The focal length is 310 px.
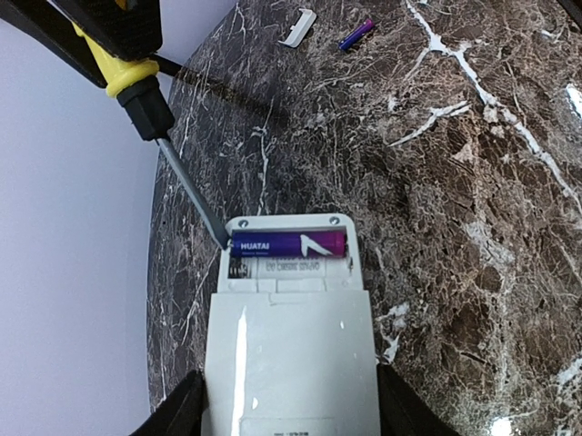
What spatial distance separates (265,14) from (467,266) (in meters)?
0.470

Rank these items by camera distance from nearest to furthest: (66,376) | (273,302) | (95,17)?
1. (95,17)
2. (273,302)
3. (66,376)

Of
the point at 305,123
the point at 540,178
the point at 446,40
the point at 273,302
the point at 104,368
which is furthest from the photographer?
the point at 104,368

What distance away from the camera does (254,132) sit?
14.86 inches

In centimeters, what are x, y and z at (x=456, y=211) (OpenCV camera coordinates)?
(11.3, -0.5, 18.3)

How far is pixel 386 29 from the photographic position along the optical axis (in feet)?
0.814

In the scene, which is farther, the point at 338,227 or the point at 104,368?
the point at 104,368

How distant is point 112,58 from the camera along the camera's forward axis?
0.077m

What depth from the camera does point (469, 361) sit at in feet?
0.507

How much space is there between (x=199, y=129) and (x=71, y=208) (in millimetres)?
313

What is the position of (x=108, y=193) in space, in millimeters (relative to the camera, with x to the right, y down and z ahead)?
(-373, -54, 593)

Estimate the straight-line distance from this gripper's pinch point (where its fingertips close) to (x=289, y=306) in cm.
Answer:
2.6

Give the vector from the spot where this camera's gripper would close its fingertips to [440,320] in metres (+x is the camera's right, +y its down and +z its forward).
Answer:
(0.099, 0.011, 0.084)

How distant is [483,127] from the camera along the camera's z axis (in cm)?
17.5

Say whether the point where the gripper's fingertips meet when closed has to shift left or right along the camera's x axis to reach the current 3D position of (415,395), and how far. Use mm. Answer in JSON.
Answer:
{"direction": "right", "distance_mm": 34}

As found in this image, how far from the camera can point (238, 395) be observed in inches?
3.24

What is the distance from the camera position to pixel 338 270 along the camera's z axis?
0.113 meters

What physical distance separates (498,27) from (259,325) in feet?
0.845

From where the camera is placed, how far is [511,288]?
0.147 meters

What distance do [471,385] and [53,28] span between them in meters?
0.264

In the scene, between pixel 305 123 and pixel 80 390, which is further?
pixel 80 390

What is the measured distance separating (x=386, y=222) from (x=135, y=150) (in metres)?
0.630

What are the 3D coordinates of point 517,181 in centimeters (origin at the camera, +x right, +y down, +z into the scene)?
(14.4, -2.3, 15.3)

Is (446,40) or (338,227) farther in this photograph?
(446,40)

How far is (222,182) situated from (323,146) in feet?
0.572

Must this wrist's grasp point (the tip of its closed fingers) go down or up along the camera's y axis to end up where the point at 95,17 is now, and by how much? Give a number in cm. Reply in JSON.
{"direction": "up", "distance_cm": 10.9}

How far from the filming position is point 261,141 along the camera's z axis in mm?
361
